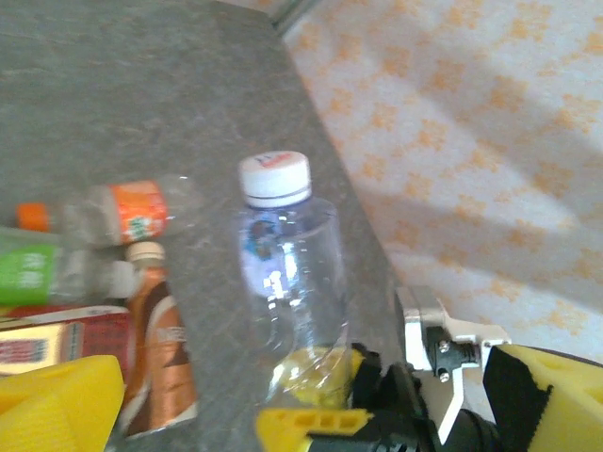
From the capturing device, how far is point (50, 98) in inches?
14.42

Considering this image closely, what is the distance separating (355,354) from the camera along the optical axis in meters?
0.263

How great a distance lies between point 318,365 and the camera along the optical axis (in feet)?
0.694

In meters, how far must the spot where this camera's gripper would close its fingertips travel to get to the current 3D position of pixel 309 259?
0.092

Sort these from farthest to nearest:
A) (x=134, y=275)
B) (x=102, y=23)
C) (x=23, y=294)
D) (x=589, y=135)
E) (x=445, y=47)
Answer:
(x=445, y=47)
(x=589, y=135)
(x=102, y=23)
(x=134, y=275)
(x=23, y=294)

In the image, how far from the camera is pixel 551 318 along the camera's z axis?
0.583m

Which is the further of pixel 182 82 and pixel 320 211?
pixel 182 82

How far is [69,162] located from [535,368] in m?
0.401

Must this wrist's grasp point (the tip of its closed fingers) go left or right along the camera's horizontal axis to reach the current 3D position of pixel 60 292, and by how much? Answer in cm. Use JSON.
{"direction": "left", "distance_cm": 17.4}

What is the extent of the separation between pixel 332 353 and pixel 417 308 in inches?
2.21

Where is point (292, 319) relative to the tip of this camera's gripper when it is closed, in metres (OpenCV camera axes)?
(-0.004, 0.014, 0.103)

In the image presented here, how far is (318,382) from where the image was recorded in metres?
0.216

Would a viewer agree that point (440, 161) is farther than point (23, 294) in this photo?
Yes

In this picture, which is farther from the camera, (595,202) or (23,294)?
(595,202)

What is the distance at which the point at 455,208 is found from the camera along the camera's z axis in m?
0.632

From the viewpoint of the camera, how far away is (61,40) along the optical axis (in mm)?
396

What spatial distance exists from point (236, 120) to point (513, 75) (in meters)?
0.410

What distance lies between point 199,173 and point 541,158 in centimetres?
48.8

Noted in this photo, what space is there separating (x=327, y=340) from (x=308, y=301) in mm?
29

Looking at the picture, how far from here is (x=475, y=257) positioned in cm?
63.2

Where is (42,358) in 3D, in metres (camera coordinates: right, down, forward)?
(-0.165, 0.085, 0.238)

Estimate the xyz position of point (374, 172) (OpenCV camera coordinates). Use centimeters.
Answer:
(14.8, -10.3, 70.8)

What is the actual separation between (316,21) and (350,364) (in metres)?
0.664

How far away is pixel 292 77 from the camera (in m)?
0.687

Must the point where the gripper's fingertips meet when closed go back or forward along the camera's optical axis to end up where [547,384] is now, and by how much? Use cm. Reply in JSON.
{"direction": "back", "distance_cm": 2.4}

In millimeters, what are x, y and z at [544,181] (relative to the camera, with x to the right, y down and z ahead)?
(366, -68, 544)

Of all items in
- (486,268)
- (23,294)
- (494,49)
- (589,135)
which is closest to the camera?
(23,294)
